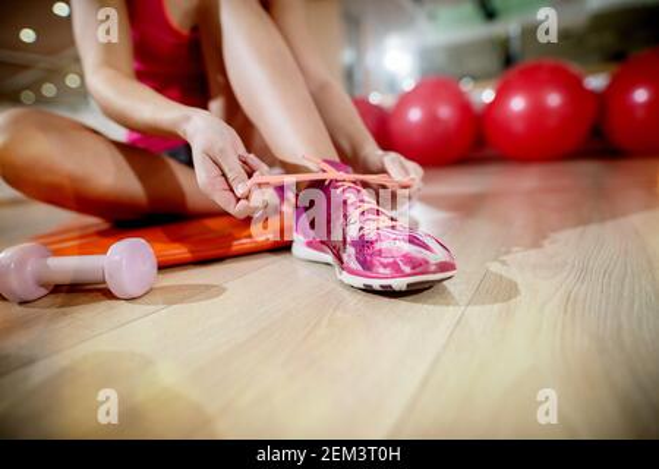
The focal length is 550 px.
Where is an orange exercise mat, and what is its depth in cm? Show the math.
Location: (166, 239)
Opposite edges: (34, 239), (289, 242)
Apparent size = √((289 − 34)² + (242 − 239)²) = 255 px
Physical size ≈ 47.5 cm
Distance = focal length × physical size ÷ apparent size = 550 × 47.5 ÷ 255 = 102.5 cm
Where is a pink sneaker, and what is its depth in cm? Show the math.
Location: (369, 241)
Opposite edges: (298, 208), (441, 280)
Apparent size = √((441 − 298)² + (280 − 208)²) = 160 px
Physical size ≈ 21.6 cm
Distance = focal length × physical size ÷ apparent size = 550 × 21.6 ÷ 160 = 74.2 cm
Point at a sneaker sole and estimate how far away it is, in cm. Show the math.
Location: (368, 280)
Opposite edges: (293, 254), (450, 277)
Apparent size = √((450 − 293)² + (277 − 254)²) = 159 px
Physical size ≈ 20.6 cm
Distance = focal length × physical size ÷ apparent size = 550 × 20.6 ÷ 159 = 71.3 cm
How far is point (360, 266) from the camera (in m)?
0.737
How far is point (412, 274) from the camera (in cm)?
69.1
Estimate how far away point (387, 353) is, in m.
0.599
